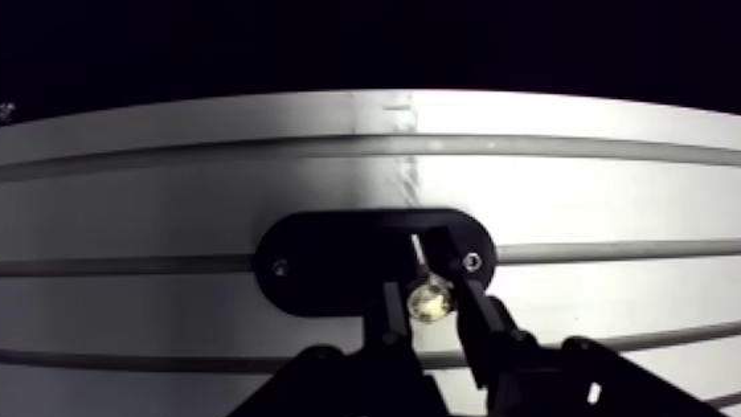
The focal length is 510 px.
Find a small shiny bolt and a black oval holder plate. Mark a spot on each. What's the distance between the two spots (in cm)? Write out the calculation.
Small shiny bolt: pixel (470, 260), depth ≈ 21.6 cm
Black oval holder plate: pixel (328, 256), depth ≈ 21.5 cm
Offset in the image plane ≈ 6.1 cm
Depth offset = 21.6 - 21.5 = 0.1 cm
Total distance = √(offset in the image plane² + depth offset²) = √(6.1² + 0.1²) = 6.1 cm
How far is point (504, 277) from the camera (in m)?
0.226
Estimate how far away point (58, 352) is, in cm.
23.9
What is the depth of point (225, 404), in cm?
23.9
